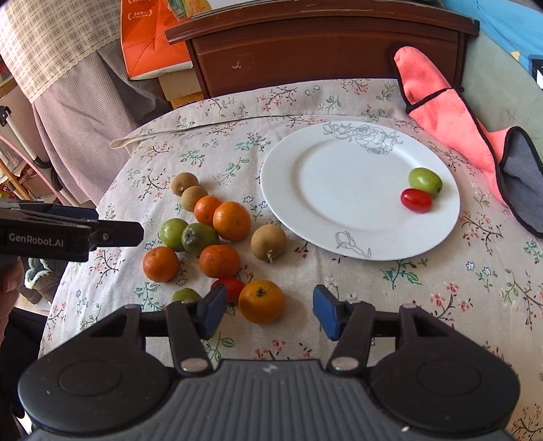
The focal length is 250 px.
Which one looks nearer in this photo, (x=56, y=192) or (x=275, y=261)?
(x=275, y=261)

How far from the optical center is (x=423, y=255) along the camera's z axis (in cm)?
18.7

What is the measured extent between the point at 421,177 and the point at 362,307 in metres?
0.18

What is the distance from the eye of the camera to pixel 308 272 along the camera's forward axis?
19.4cm

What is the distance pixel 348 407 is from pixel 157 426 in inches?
1.51

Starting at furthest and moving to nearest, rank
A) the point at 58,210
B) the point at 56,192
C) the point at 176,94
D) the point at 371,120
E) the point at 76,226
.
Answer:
the point at 56,192 → the point at 176,94 → the point at 371,120 → the point at 58,210 → the point at 76,226

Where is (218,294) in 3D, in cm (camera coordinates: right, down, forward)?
(-2.5, 3.5, 11.6)

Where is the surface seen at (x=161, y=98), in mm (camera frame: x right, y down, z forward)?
(-268, -300, 534)

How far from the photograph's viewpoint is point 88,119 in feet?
1.48

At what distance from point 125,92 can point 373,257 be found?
595 millimetres

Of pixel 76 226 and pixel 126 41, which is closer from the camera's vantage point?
pixel 76 226

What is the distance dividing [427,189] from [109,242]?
0.874 feet

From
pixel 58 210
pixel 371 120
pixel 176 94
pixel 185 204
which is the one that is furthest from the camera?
pixel 176 94

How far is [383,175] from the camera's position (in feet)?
0.82

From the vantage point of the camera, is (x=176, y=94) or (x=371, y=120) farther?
(x=176, y=94)

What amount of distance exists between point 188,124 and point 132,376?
413 mm

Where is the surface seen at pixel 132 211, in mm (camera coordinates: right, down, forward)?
(-173, -13, 287)

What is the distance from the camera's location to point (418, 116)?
1.007 feet

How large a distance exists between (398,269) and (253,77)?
1.155ft

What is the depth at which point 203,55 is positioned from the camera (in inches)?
13.38

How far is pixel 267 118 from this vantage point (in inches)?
14.68

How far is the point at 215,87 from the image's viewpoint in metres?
0.39

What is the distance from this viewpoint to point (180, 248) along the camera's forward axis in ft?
0.72
